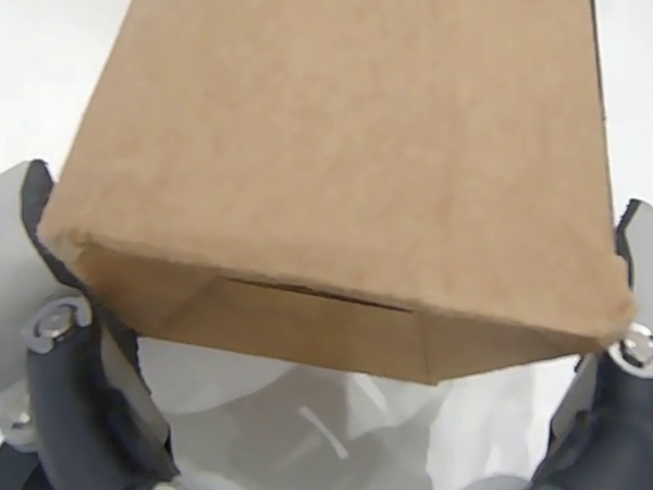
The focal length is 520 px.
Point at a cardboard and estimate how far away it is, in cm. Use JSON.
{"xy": [342, 139], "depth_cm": 7.5}
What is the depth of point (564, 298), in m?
0.077
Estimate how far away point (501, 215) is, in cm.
7.9
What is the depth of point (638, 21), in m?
0.235
